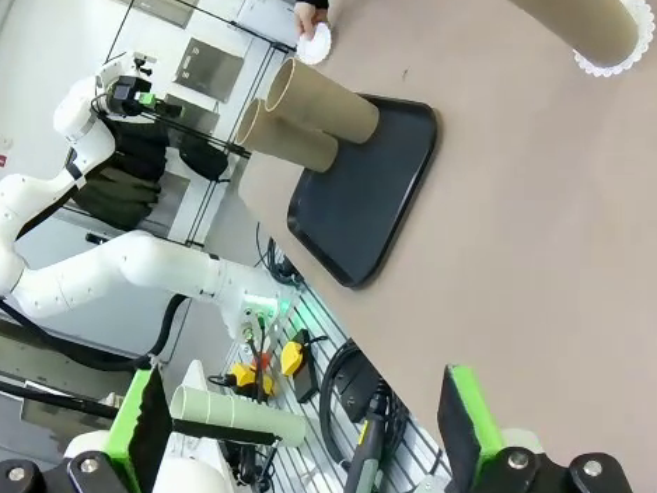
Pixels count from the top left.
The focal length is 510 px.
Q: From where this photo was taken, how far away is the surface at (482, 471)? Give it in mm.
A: Approx. 100 mm.
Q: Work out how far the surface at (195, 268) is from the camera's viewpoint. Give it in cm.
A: Approx. 109.1 cm.
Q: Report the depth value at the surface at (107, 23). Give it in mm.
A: Approx. 3753 mm.
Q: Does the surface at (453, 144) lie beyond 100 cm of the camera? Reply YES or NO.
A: NO.
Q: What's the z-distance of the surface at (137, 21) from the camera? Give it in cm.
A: Approx. 384.4 cm.
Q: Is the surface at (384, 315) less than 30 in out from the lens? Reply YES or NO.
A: YES.
